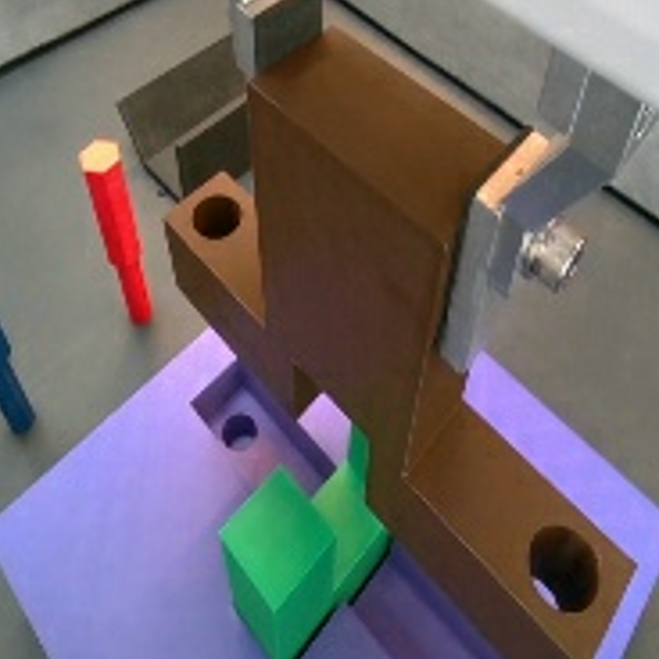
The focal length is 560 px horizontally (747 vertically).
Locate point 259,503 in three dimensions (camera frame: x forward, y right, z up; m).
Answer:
(0.203, -0.025, -0.047)

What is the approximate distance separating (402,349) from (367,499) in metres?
0.073

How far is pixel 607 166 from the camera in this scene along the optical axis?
0.311 ft

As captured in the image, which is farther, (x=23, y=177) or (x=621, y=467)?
(x=23, y=177)

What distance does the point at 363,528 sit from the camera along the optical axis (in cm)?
24.7

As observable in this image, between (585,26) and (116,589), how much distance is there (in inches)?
9.44

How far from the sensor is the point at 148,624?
9.16 inches

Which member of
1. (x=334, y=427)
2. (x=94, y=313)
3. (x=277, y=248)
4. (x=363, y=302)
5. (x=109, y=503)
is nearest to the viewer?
(x=363, y=302)

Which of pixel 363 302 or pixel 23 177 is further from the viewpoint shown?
pixel 23 177

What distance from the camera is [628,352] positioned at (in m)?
0.382

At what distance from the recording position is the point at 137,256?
35.1 centimetres

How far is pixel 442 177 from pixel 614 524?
19.7 centimetres

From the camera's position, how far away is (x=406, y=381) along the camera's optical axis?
15.1cm

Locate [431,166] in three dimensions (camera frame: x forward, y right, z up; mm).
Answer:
(132, 24, 29)

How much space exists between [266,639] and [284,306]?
0.101 metres

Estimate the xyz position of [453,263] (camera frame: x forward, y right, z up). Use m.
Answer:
(0.128, 0.028, 0.011)

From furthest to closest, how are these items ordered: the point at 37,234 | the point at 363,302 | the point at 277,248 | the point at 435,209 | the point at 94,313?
the point at 37,234
the point at 94,313
the point at 277,248
the point at 363,302
the point at 435,209

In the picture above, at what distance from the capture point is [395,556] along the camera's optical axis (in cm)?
26.7

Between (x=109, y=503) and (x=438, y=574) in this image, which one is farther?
(x=109, y=503)

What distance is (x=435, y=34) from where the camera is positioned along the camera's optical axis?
54.2cm

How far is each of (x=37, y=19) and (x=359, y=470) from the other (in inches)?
18.78

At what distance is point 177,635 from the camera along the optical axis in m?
0.231

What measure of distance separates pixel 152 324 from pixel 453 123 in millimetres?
286
